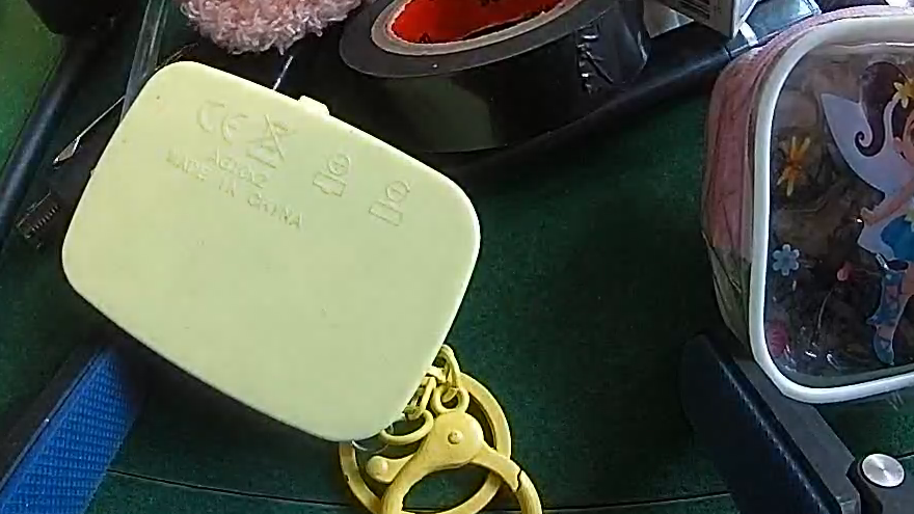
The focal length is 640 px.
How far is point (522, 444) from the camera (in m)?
0.10
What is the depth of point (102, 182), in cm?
9.1
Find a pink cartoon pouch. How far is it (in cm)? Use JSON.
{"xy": [909, 179], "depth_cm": 8.6}
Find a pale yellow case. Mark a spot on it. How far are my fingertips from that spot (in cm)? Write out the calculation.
Where the fingertips would meet: pixel (412, 329), depth ≈ 13.1 cm
Pale yellow case: pixel (279, 253), depth ≈ 8.7 cm
Ahead = object depth - fingertip depth = 8.7 - 13.1 = -4.4 cm
Right of the fingertips ≈ -1.8 cm
Down from the fingertips ≈ -2.2 cm
Total distance = √(ahead² + right² + down²) = √((-4.4)² + (-1.8)² + (-2.2)²) = 5.2 cm
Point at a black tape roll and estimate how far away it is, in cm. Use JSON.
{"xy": [487, 52], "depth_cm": 10.3}
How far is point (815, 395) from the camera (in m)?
0.08
